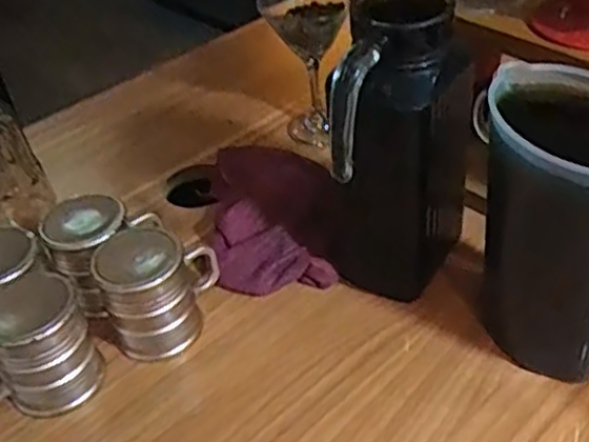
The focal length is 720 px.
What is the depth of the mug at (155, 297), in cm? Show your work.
Edge pixels: (153, 214), (153, 361)
Actual size ~ 12.3 cm
Size in pixels = 361 - 214 = 147 px
Distance from the camera = focal length * actual size / size in pixels = 720 * 12.3 / 147 = 60.2 cm
